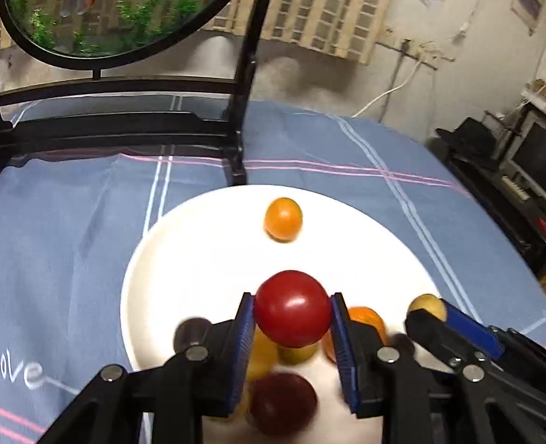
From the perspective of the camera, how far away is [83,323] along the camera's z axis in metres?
0.17

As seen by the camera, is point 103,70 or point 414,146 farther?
point 414,146

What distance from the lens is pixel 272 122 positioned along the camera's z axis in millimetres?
456

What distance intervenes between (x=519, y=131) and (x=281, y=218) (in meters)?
1.52

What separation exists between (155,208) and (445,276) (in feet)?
1.06

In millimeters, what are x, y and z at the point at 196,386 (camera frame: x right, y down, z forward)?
(-22, 45, 69)

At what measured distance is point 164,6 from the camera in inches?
8.54

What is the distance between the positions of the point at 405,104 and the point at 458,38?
418 mm

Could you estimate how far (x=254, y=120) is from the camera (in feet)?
1.49

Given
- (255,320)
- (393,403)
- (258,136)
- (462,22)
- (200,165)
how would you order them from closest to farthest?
(393,403) → (255,320) → (200,165) → (258,136) → (462,22)

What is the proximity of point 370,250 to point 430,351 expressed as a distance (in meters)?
0.16

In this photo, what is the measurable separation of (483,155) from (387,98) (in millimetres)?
479

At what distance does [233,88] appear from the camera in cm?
30.4

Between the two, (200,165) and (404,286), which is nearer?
(404,286)

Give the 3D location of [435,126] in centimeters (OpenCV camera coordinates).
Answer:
(74.7, -44.9, 113.6)

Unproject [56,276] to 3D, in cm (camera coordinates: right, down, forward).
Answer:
(-18.0, 4.4, 18.5)

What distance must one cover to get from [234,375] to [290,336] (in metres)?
0.03

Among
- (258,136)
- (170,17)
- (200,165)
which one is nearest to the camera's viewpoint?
(170,17)

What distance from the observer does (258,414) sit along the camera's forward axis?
13.0cm

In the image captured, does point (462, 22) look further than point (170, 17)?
Yes

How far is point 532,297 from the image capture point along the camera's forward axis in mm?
283

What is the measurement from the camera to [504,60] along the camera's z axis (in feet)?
2.92

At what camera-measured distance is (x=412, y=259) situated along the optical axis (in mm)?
256
